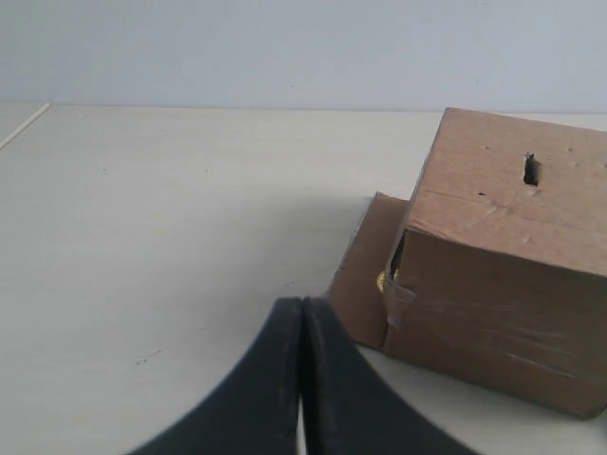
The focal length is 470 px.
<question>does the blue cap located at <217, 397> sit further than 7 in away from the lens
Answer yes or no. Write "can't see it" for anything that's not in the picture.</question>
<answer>can't see it</answer>
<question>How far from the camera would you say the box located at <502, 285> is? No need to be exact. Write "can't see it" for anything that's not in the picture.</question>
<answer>10 in</answer>
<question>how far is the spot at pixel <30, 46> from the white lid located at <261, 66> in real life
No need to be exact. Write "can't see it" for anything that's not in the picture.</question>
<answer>can't see it</answer>
